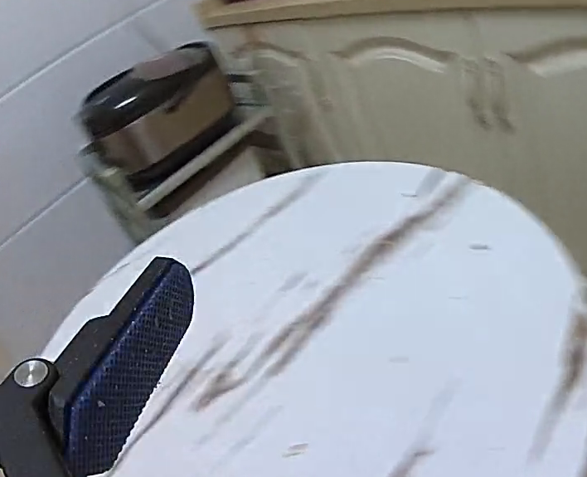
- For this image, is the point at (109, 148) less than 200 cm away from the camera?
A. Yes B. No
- A
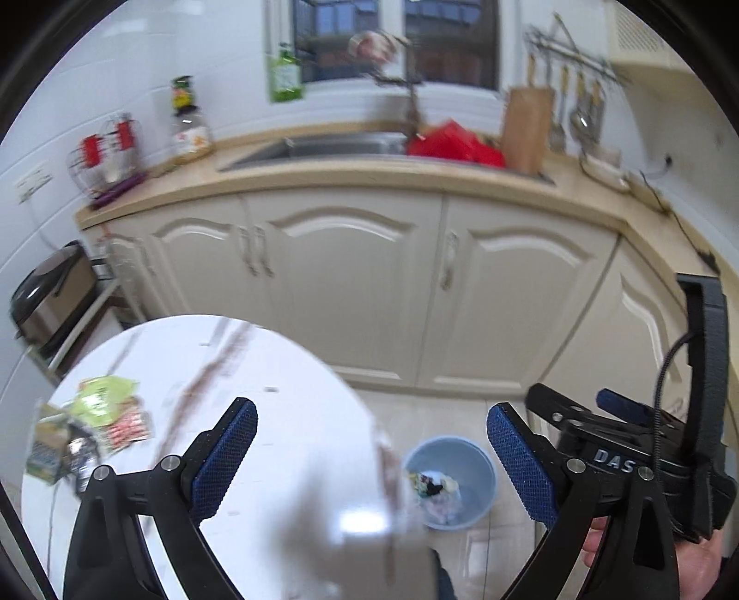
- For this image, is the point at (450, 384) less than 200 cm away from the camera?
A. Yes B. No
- A
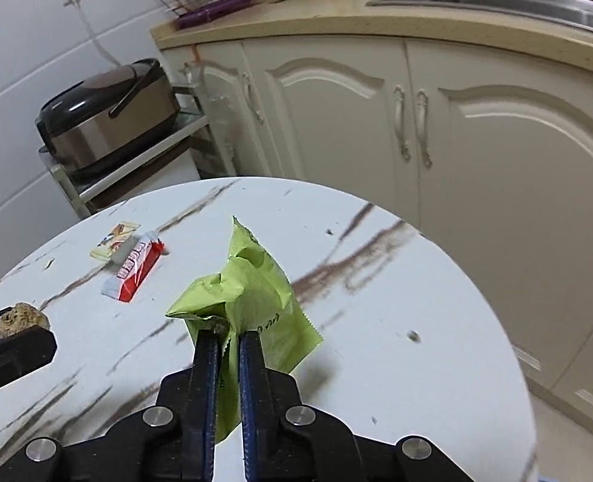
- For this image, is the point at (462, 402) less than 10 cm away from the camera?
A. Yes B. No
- B
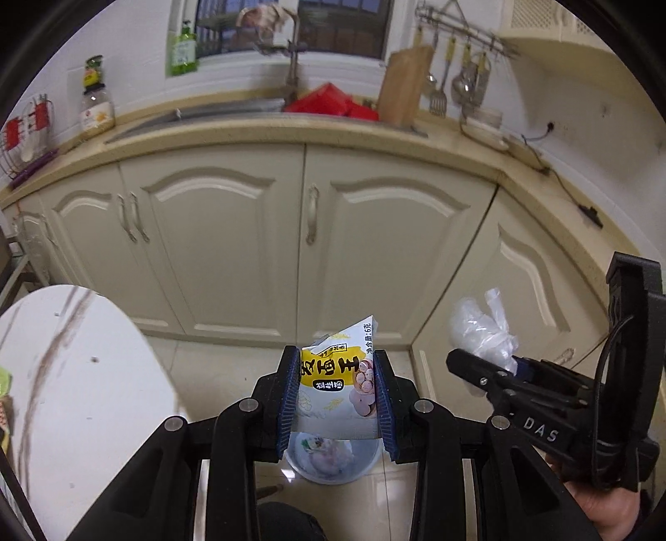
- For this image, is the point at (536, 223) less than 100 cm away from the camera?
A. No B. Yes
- B
